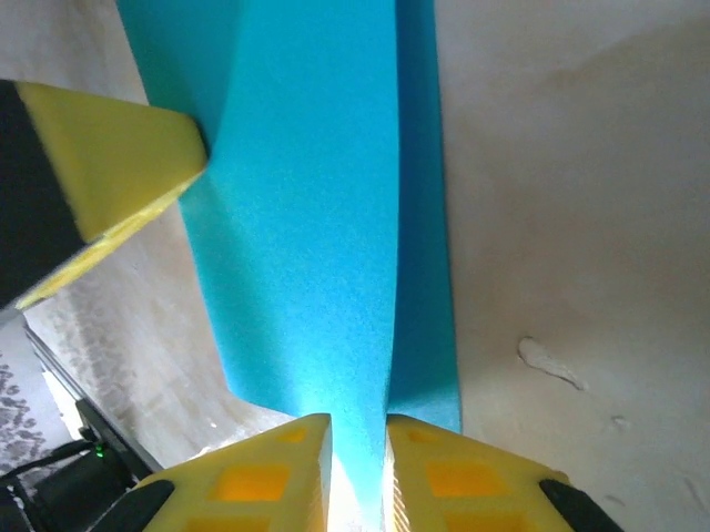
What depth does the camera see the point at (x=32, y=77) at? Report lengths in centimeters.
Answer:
19.8
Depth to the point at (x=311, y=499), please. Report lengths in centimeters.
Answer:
6.0
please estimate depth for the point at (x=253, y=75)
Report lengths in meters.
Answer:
0.095
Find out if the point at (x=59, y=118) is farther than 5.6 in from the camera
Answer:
no
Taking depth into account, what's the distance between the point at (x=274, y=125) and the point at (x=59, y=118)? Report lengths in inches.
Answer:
1.7
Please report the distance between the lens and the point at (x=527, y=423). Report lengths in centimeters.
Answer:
8.2
